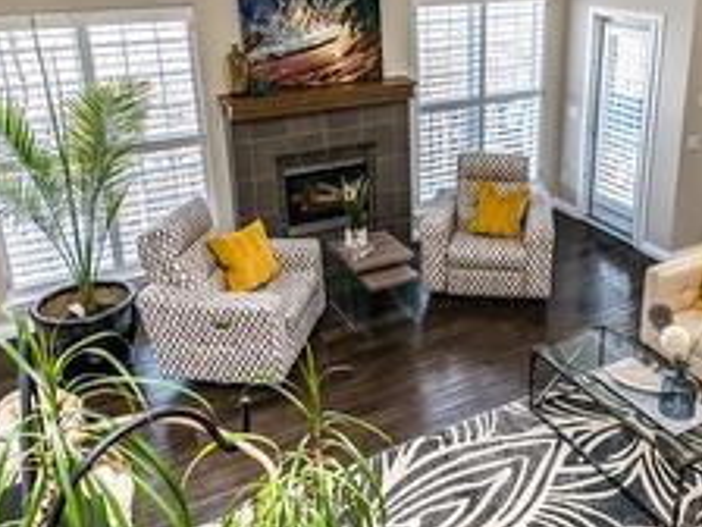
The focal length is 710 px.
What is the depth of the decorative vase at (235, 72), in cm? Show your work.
Endpoints: (236, 43), (236, 94)
True size ≈ 36.5 cm
Apparent size = 94 − 43 = 51 px
Depth = focal length × true size / apparent size = 710 × 36.5 / 51 = 508.1 cm
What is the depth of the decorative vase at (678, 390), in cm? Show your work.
Endpoints: (678, 366), (678, 421)
True size ≈ 26.2 cm
Apparent size = 421 − 366 = 55 px
Depth = focal length × true size / apparent size = 710 × 26.2 / 55 = 338.2 cm
